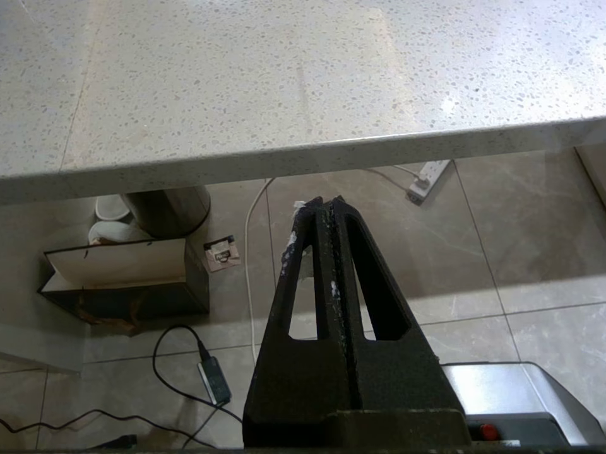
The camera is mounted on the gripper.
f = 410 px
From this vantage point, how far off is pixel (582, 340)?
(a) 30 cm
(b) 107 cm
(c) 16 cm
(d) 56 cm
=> (b)
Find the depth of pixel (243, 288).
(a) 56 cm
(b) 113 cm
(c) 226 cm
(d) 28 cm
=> (b)
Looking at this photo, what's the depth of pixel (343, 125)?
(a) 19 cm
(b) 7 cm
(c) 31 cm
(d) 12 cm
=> (c)
